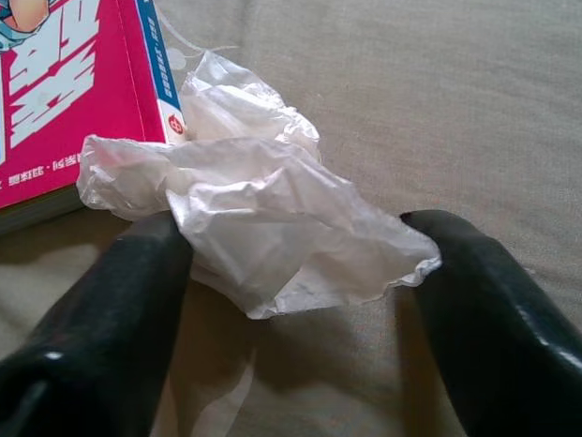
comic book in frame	Yes
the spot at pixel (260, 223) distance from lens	8.1 cm
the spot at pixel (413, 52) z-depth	12.7 cm
